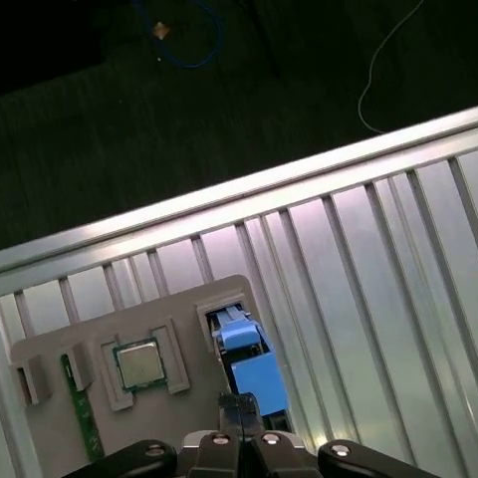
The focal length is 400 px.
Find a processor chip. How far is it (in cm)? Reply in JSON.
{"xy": [137, 358], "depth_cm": 31.2}
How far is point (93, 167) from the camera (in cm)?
115.3
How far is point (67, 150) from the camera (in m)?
1.16
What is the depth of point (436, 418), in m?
0.33
